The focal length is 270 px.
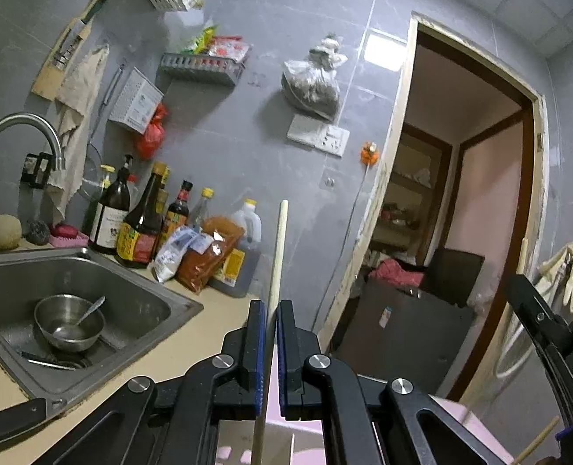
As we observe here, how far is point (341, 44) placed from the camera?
0.761 metres

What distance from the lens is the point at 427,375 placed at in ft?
3.662

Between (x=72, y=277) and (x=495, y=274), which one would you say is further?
(x=495, y=274)

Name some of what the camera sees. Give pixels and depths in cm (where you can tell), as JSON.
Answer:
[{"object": "pale wooden chopstick", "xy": [279, 250]}, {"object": "steel sink", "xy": [143, 294], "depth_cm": 51.1}, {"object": "open doorway", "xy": [463, 216], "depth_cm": 160.7}]

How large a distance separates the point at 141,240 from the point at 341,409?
626 millimetres

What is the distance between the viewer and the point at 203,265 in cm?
62.6

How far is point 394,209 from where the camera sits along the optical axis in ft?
6.778

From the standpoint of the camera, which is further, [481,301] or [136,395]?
[481,301]

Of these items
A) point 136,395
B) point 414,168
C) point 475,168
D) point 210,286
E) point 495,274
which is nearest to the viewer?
point 136,395

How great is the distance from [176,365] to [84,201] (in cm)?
55.7

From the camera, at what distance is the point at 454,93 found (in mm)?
1550

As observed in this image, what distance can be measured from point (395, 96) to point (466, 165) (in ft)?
4.602

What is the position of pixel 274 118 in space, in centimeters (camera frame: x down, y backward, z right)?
(-34.8, -76.9, -3.3)

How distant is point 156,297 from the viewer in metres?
0.505

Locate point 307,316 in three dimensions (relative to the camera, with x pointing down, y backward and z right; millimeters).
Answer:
(246, -771, 63)

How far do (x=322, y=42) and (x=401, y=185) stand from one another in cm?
163.7

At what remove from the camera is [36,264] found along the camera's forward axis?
1.206ft

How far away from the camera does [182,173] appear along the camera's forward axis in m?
0.782
